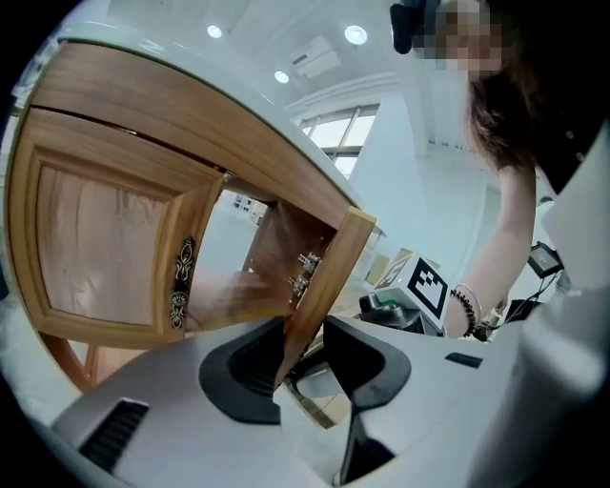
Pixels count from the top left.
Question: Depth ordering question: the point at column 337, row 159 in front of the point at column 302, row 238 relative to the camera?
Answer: nope

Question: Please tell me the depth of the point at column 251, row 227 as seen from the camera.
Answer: 227 centimeters

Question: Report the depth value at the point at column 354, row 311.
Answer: 109 centimeters

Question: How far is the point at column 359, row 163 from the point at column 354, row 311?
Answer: 283 centimeters

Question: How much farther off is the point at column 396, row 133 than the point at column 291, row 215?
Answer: 168 centimeters

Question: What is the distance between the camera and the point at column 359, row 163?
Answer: 263 centimeters

